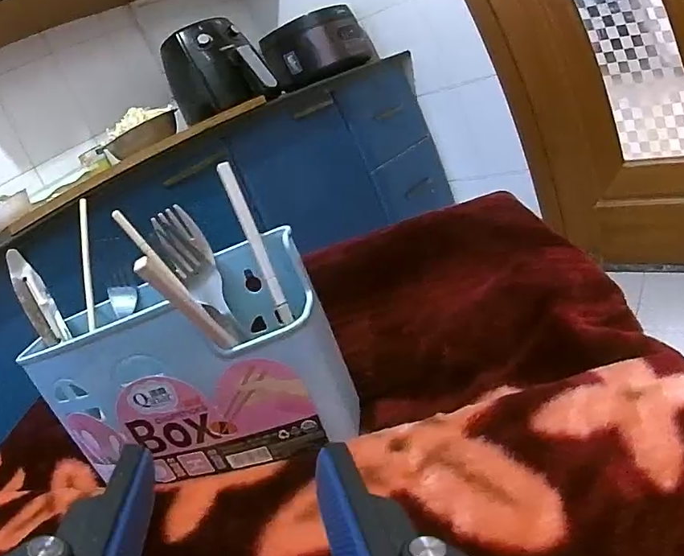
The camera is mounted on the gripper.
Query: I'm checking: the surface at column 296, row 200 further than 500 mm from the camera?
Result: yes
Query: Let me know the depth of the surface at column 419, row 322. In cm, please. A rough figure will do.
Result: approximately 34 cm
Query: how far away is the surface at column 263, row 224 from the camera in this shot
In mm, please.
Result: approximately 1027 mm
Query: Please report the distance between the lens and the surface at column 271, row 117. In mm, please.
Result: approximately 1053 mm
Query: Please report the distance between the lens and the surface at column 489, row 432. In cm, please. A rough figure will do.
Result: approximately 22 cm
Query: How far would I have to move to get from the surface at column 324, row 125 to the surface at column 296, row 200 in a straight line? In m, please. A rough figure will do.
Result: approximately 0.23 m
